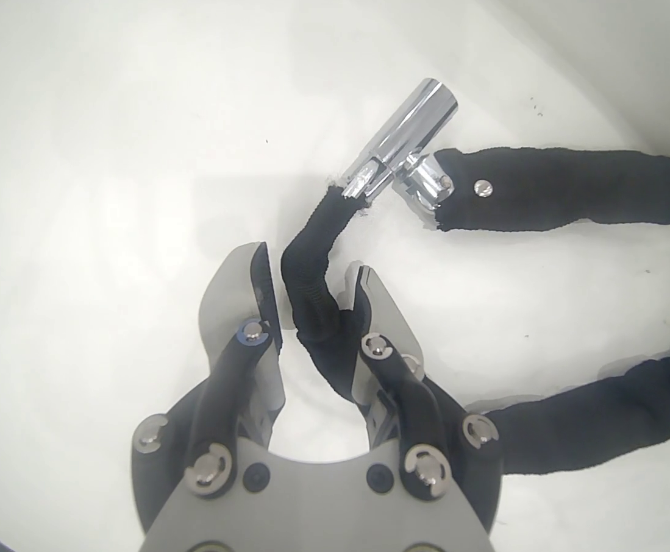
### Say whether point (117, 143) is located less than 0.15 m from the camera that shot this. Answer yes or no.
no

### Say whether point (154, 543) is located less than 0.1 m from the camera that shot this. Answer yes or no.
yes

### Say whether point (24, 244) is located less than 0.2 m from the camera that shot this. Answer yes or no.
no

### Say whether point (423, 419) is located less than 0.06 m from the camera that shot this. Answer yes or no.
no

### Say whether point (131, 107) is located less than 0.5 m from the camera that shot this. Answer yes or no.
yes

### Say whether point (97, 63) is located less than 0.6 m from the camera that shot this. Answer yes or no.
yes

